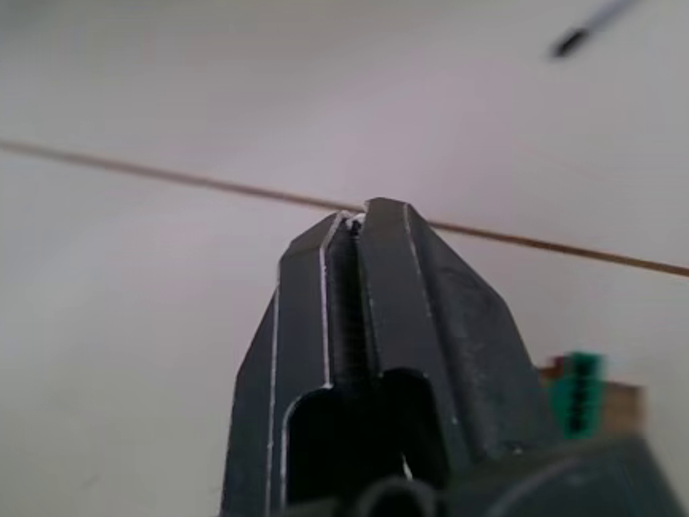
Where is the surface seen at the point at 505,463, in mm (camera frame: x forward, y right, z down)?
(57, 14, 18)

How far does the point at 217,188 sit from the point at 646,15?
181 mm

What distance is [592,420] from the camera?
150 mm

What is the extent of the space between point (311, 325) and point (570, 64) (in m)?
0.193

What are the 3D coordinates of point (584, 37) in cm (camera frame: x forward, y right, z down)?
(23.2, 9.0, -8.3)

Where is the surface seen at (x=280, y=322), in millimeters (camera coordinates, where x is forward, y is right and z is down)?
(74, -7, 7)

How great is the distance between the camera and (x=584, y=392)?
15.3cm

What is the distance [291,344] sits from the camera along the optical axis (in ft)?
0.232

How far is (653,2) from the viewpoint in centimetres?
24.1

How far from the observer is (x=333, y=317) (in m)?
0.072

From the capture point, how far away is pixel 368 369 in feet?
0.227

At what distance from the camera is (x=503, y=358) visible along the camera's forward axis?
0.066 meters

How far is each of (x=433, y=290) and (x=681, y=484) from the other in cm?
10.6

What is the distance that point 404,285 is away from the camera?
7.2cm

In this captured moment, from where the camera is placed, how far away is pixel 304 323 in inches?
2.84
